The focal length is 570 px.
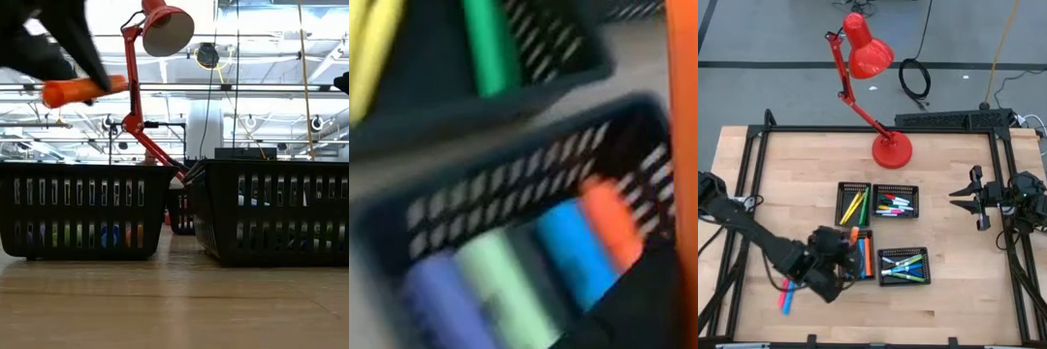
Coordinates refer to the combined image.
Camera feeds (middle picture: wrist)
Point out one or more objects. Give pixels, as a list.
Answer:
- black mesh tray (388, 234)

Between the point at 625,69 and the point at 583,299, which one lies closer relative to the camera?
the point at 583,299

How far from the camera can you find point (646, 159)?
211 mm

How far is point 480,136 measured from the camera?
0.791 ft

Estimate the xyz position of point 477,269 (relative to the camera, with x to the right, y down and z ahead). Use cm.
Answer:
(-1.4, 3.2, 20.1)

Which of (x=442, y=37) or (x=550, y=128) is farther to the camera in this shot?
(x=442, y=37)

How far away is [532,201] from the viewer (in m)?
0.218

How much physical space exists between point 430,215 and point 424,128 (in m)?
0.029

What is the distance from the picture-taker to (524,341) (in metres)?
0.194

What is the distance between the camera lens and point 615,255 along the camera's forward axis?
20.6 centimetres

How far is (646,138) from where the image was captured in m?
0.207

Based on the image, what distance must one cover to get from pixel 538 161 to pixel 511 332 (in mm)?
58

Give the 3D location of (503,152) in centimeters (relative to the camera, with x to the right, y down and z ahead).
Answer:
(-0.5, -0.7, 18.0)

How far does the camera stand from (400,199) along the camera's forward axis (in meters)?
0.171

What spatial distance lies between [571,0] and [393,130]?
8.0cm

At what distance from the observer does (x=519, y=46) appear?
250mm

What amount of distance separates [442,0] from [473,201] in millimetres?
106

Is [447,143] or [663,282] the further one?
[447,143]
